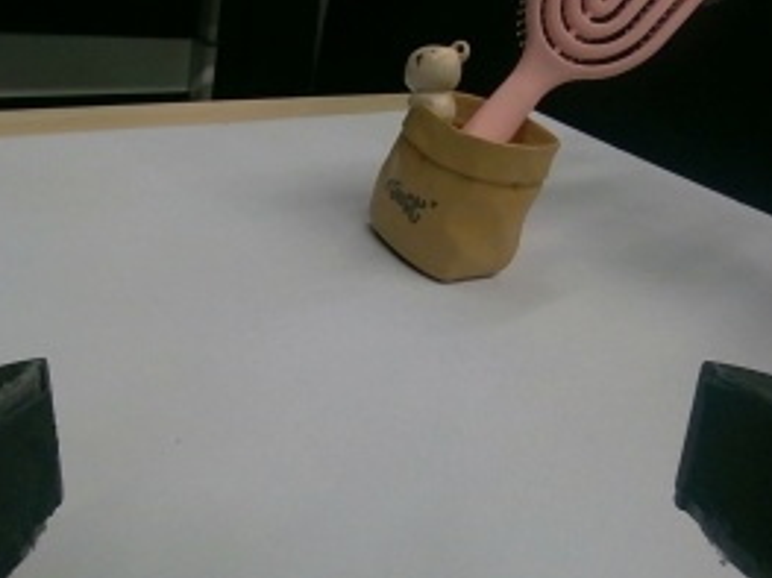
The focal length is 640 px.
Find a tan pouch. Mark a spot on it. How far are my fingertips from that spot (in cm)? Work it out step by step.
Where the fingertips would meet: pixel (365, 382), depth ≈ 11.4 cm
Tan pouch: pixel (456, 189), depth ≈ 30.5 cm
Forward = object depth - fingertip depth = 30.5 - 11.4 = 19.1 cm
Right of the fingertips ≈ 6.0 cm
Down from the fingertips ≈ -8.0 cm
Total distance = √(forward² + right² + down²) = √(19.1² + 6.0² + (-8.0)²) = 21.6 cm
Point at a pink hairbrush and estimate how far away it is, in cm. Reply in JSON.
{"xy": [597, 27], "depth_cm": 29.5}
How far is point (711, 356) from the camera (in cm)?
33.6
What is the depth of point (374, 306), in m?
0.30
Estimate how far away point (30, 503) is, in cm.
7.9
